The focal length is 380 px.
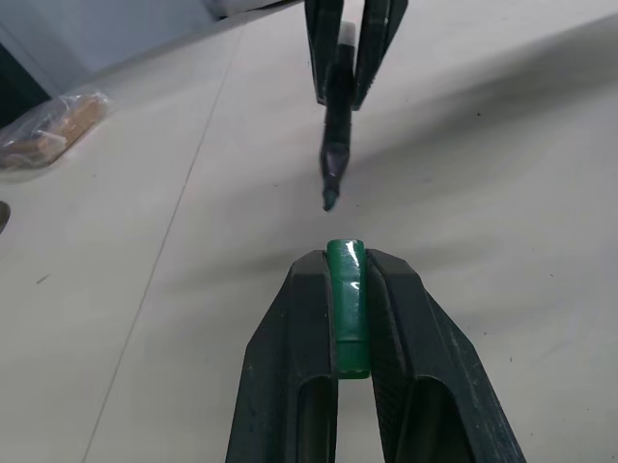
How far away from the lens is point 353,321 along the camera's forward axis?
0.085m

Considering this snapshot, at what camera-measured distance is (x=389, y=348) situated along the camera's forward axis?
6.8cm

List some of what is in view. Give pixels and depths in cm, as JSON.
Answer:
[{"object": "marker", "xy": [335, 125], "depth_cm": 13.2}, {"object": "small green cap", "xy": [348, 300], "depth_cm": 8.7}]

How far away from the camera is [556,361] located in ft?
0.502

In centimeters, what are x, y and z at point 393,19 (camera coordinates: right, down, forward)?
(3.2, -8.0, 14.3)

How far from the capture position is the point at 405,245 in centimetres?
21.5

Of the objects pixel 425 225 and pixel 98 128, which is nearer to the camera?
pixel 425 225

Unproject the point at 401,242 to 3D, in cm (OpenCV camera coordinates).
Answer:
(5.3, 0.6, 21.7)

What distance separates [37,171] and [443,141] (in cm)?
53.2

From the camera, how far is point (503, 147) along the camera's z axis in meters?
0.237

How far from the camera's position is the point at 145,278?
0.287 metres

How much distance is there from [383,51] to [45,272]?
1.148 feet

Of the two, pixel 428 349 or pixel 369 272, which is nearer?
pixel 428 349

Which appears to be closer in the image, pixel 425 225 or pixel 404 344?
pixel 404 344

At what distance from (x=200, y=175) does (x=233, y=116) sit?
0.312ft

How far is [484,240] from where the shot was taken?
0.198 metres

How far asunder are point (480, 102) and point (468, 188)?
0.088m

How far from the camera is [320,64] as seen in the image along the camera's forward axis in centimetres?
14.7
